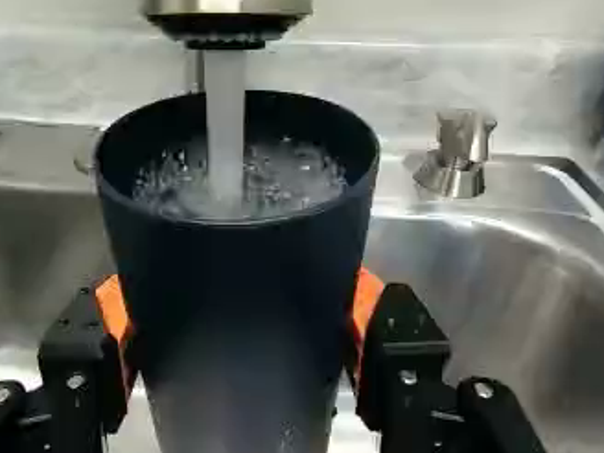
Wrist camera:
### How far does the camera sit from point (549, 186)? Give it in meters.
Estimated at 0.392 m.

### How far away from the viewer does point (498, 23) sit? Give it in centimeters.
That's 41.6 cm.

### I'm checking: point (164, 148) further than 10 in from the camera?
No

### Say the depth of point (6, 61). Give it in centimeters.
I'd say 40.2 cm.

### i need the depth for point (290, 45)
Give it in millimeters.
399 mm, roughly.

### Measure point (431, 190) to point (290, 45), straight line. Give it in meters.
My estimate is 0.181 m.

